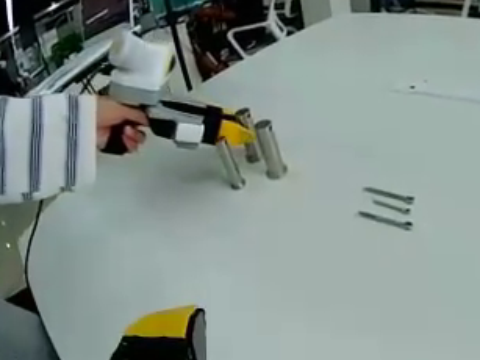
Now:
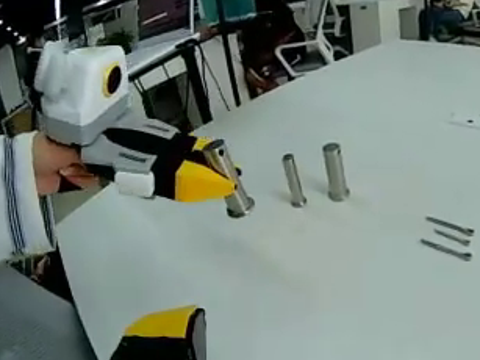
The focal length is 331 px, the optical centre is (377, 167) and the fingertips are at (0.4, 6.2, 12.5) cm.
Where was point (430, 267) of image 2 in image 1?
[367, 240]
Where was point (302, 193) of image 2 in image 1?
[239, 174]
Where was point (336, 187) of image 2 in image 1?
[273, 164]
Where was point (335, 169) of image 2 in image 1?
[269, 146]
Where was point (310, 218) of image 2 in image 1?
[245, 197]
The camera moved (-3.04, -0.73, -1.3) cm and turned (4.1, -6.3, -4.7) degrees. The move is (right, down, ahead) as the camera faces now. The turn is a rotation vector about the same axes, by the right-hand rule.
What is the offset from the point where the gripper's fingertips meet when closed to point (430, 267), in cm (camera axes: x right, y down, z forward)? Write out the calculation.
Same point in image 1: (367, 240)
Lens distortion: too large to triangulate
Depth ~ 28.2 cm
Right of the camera ~ 4.7 cm
Down from the camera ~ 8.9 cm
From the fingertips = (right, down, depth) - fingertips = (4.7, 8.9, 28.2) - (0.4, 6.2, 12.5) = (4.3, 2.7, 15.7) cm
Between the fingers? no
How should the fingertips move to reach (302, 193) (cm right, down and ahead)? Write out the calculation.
Same point in image 1: (239, 174)
Lens distortion: too large to triangulate
Depth ~ 37.0 cm
Right of the camera = (x - centre x) * depth / focal length = (302 - 377) * 37.0 / 331 = -8.4 cm
Down from the camera = (y - centre y) * depth / focal length = (193 - 167) * 37.0 / 331 = 2.9 cm
From the fingertips = (right, down, depth) - fingertips = (-8.4, 2.9, 37.0) - (0.4, 6.2, 12.5) = (-8.8, -3.3, 24.5) cm
Between the fingers? no
